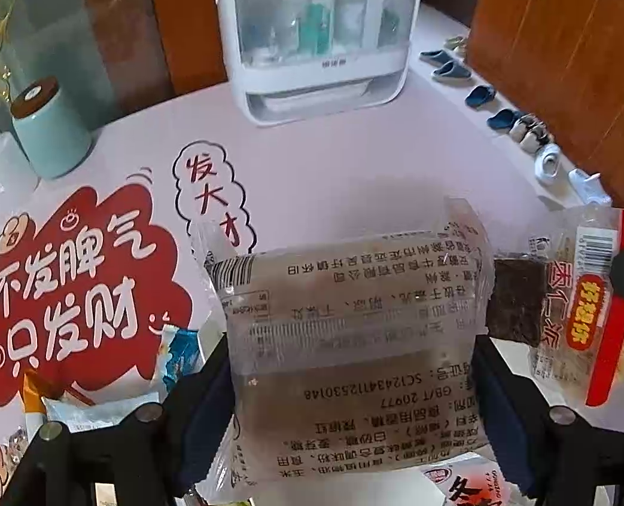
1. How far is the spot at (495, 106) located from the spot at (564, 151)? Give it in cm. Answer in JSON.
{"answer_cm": 45.0}
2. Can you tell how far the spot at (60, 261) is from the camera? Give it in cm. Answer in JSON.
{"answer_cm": 39.9}
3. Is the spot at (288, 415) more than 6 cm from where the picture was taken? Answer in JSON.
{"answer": true}
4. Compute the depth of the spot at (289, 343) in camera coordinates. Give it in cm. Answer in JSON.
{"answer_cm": 9.5}
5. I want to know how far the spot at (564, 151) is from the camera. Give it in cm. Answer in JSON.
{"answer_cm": 150.1}
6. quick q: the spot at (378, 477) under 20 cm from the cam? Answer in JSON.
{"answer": false}
